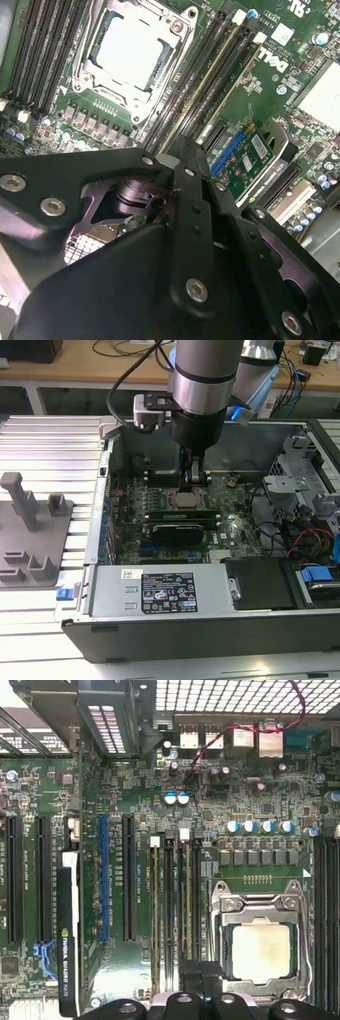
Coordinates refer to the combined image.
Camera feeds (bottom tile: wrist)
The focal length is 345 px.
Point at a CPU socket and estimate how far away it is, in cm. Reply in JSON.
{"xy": [261, 947], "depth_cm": 25.2}
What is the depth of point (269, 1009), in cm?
10.6
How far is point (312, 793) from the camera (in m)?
0.263
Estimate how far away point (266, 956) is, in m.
0.252
